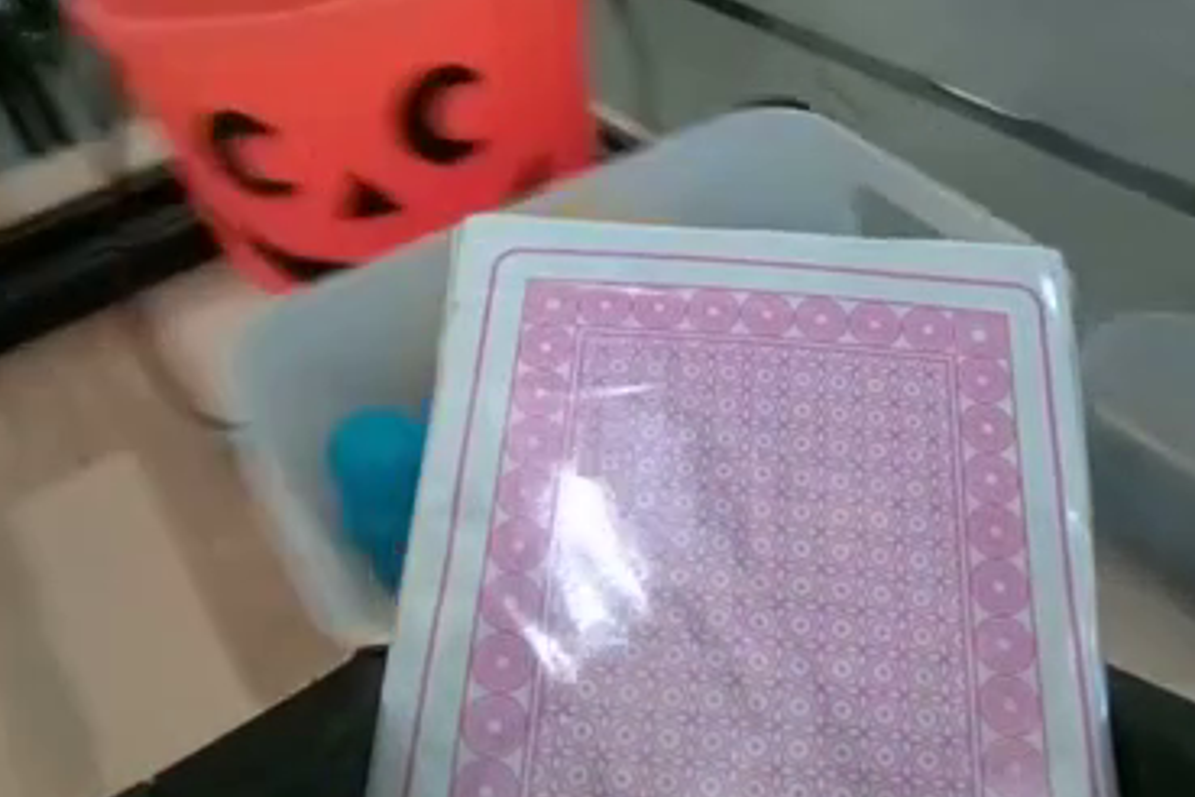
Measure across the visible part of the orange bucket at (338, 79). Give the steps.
Actual size ≈ 15.5 cm
Edges: (140, 111), (594, 111)
Size in pixels = 594 - 140 = 454 px
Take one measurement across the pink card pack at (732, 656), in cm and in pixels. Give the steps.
Actual size ≈ 6.3 cm
Edges: (390, 656), (1096, 656)
Size in pixels = 1096 - 390 = 706 px
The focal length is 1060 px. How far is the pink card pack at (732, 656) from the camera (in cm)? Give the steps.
Distance from the camera = focal length * actual size / size in pixels = 1060 * 6.3 / 706 = 9.5 cm
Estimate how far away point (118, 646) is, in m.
0.33
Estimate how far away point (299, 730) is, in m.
0.09
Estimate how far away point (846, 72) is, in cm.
236.0
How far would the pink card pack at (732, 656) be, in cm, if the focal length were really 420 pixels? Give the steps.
Distance from the camera = focal length * actual size / size in pixels = 420 * 6.3 / 706 = 3.7 cm
